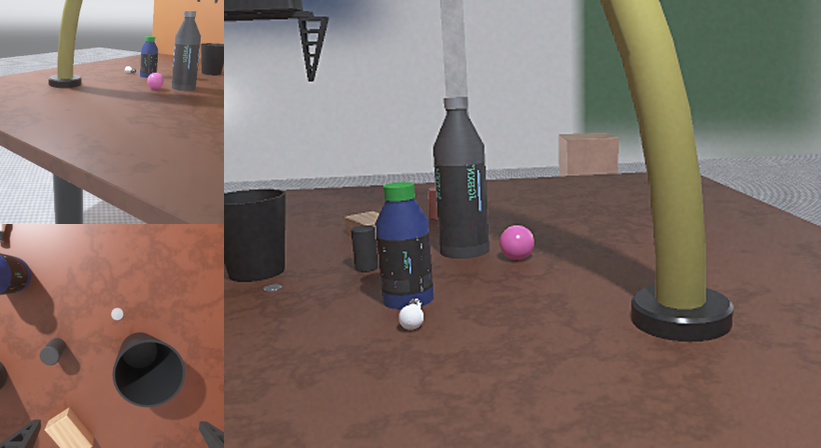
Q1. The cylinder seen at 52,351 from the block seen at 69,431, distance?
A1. Approximately 146mm.

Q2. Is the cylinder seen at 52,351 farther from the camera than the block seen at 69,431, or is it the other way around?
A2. The block.

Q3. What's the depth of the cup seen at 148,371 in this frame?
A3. Approximately 363mm.

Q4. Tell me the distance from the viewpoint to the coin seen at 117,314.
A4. Approximately 358mm.

